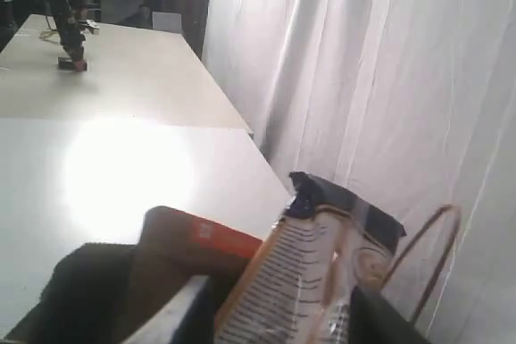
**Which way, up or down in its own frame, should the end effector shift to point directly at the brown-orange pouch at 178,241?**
down

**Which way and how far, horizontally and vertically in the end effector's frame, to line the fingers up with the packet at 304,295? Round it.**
right: 0.01 metres, down: 0.06 metres

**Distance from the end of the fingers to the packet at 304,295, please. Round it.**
0.12 metres

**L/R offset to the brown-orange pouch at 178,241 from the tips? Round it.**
left: 0.05 metres

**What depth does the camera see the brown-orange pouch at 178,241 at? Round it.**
0.24 metres

